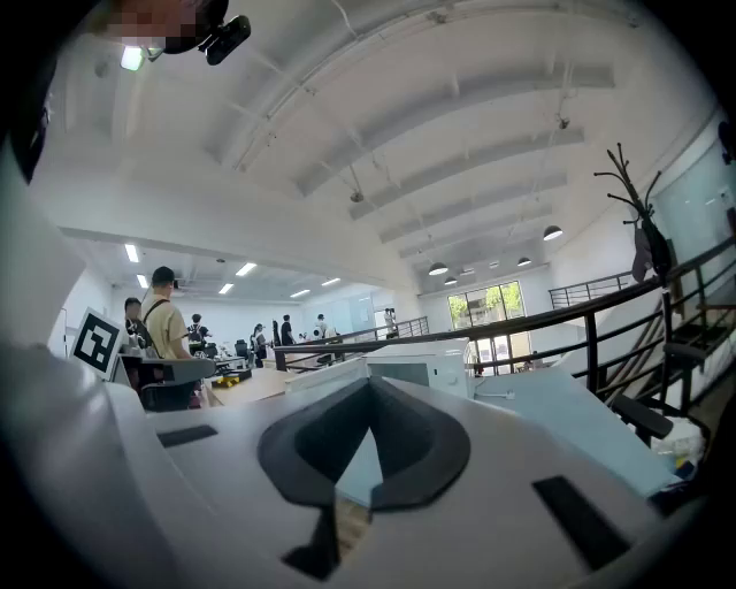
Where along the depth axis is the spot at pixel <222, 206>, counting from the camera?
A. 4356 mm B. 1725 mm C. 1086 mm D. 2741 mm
B

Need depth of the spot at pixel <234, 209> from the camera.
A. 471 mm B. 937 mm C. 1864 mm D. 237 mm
C

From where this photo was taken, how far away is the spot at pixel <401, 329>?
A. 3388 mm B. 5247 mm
B

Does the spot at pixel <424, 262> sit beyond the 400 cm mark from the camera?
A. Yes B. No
A

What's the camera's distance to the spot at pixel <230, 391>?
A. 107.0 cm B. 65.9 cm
A

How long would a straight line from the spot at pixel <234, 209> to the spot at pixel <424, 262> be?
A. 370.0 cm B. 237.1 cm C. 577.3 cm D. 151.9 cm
C

